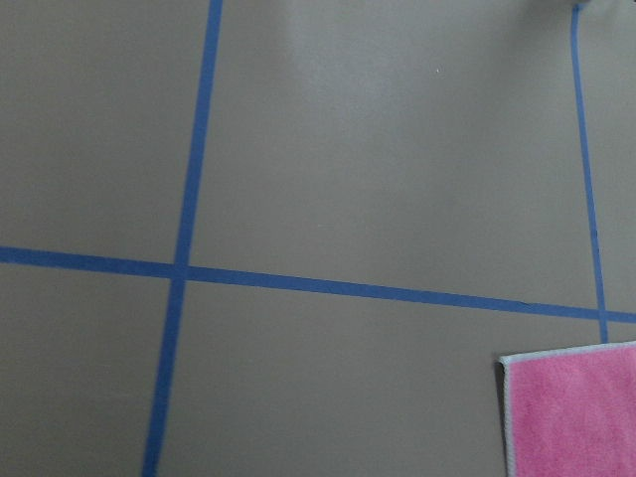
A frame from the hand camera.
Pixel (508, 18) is 0.000 metres above the tabletop.
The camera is 0.328 metres above the tabletop.
